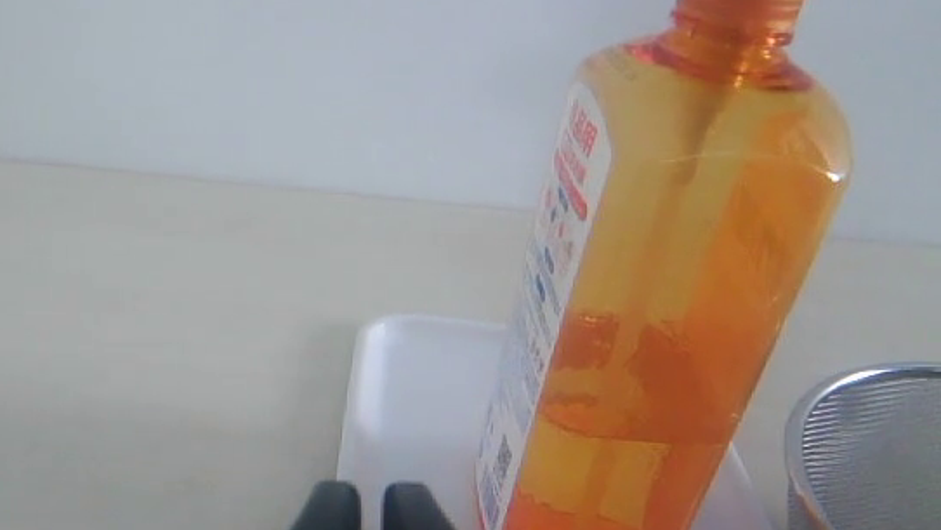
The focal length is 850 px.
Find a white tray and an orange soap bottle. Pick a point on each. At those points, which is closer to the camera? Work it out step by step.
White tray: at (412, 367), depth ≈ 46.1 cm
Orange soap bottle: at (664, 315), depth ≈ 25.8 cm
Compare the depths: 25.8 < 46.1
Answer: orange soap bottle
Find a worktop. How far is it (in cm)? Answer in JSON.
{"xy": [54, 350], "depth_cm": 44.1}
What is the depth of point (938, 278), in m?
0.632
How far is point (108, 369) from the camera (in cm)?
43.2
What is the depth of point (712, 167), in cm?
23.1
